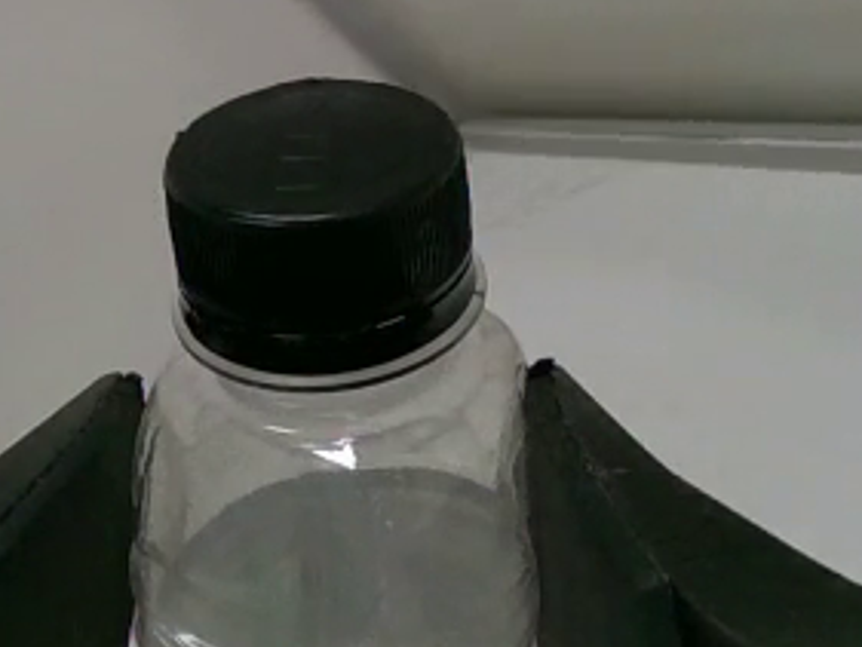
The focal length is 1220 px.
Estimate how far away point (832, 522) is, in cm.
61.7
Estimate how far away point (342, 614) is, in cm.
12.2
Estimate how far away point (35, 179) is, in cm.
89.5
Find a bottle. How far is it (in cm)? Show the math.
Position in the image: (335, 581)
Edges: (136, 551), (521, 515)
Size in the image = √((521 - 136)² + (551 - 515)²) = 387 px
True size ≈ 4.1 cm
Depth = focal length × true size / size in the image = 1220 × 4.1 / 387 = 12.9 cm
